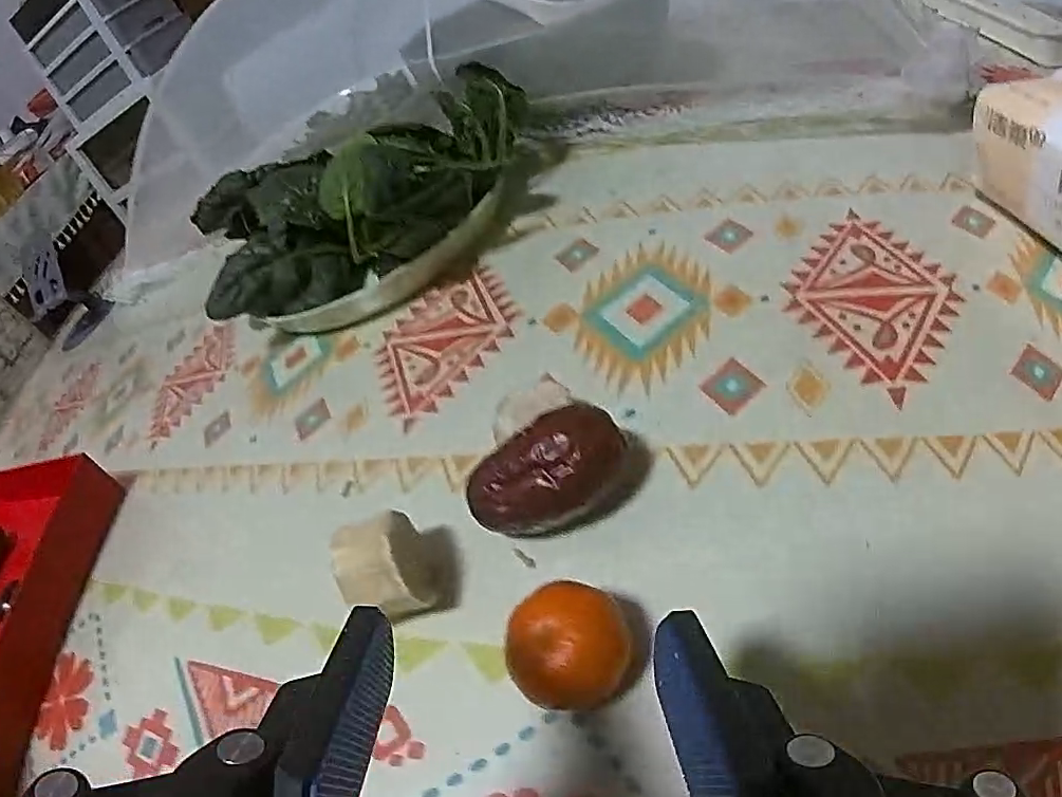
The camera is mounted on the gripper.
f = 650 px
Question: The red date width? Answer in centimeters.
Answer: about 3.2 cm

Question: Figure out the length of the red date. Answer in centimeters.
Answer: about 5.2 cm

